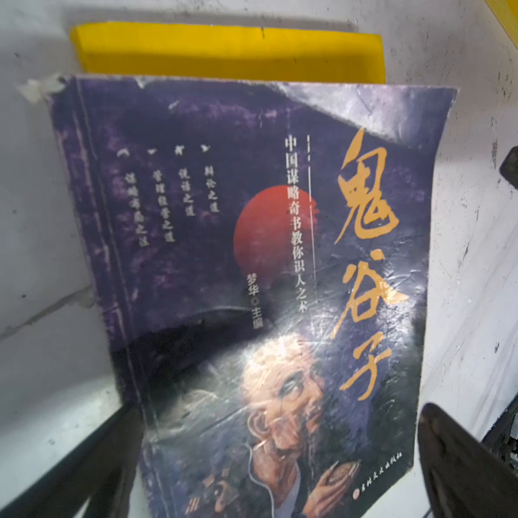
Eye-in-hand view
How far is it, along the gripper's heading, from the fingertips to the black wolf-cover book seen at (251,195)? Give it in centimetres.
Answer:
4.4cm along the approach axis.
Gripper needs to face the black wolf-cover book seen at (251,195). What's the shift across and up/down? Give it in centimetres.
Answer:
The offset is 1.0cm to the left and 5.8cm up.
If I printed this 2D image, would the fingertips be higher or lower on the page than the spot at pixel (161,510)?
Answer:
In the 2D image, the fingertips appear higher than the spot at pixel (161,510).
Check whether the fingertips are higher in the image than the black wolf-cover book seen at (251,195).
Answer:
No.
